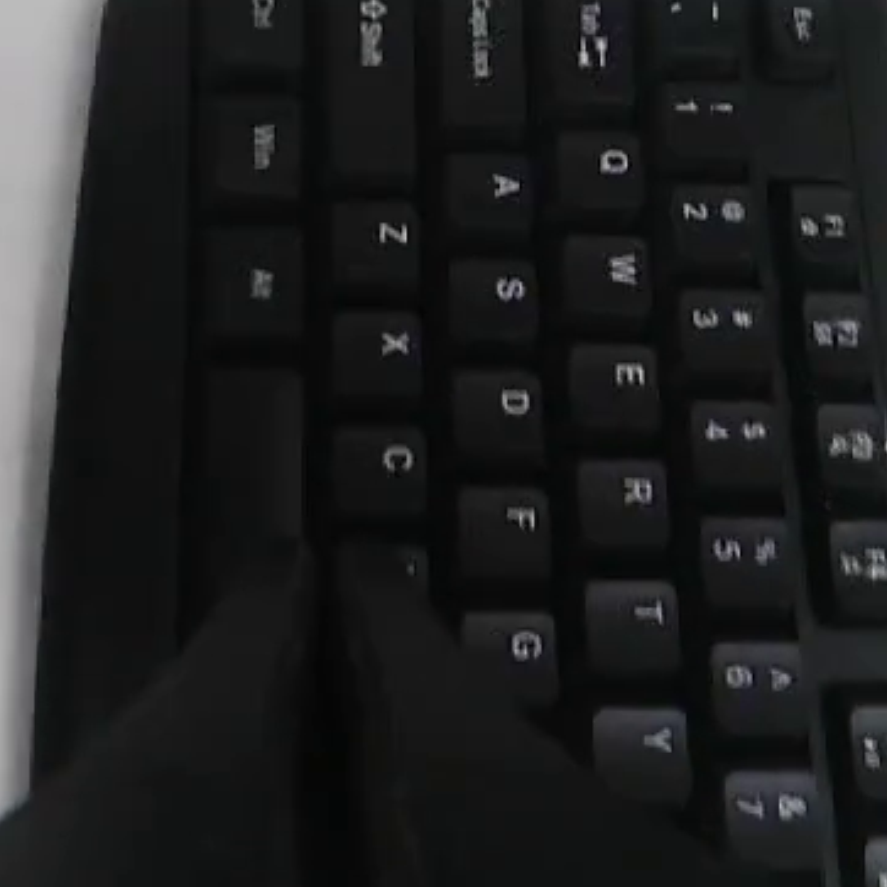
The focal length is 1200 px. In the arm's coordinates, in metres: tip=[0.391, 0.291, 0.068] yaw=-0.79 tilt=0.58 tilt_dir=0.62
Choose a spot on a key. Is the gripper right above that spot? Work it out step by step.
Key: pixel (638, 743)
Spot straight below the gripper: (255, 659)
Offset right in the image: about 0.054 m
Offset up in the image: about -0.010 m
Image right, in the arm's axes = (cos(yaw), sin(yaw)) = (cos(-0.79), sin(-0.79)) = (0.704, -0.710)
Image up, in the arm's axes = (-sin(yaw), cos(yaw)) = (0.710, 0.704)
Move = offset right * image right + offset up * image up = 0.054 * (0.704, -0.710) + (-0.010) * (0.710, 0.704) = (0.031, -0.045) m
New position = tip + move = (0.391, 0.291) + (0.031, -0.045) = (0.422, 0.246) m
Length of the move = sqrt(0.031^2 + (-0.045)^2) = 0.055 m
Lined up (within 0.02 m)? 0.055 >= 0.02, so no
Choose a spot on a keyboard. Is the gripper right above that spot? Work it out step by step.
Keyboard: pixel (535, 251)
Spot straight below the gripper: (255, 659)
Offset right in the image: about 0.043 m
Offset up in the image: about 0.067 m
Image right, in the arm's axes = (cos(yaw), sin(yaw)) = (cos(-0.79), sin(-0.79)) = (0.704, -0.710)
Image up, in the arm's axes = (-sin(yaw), cos(yaw)) = (0.710, 0.704)
Move = offset right * image right + offset up * image up = 0.043 * (0.704, -0.710) + 0.067 * (0.710, 0.704) = (0.078, 0.017) m
New position = tip + move = (0.391, 0.291) + (0.078, 0.017) = (0.469, 0.308) m
Length of the move = sqrt(0.078^2 + 0.017^2) = 0.080 m
Lined up (within 0.02 m)? 0.080 >= 0.02, so no
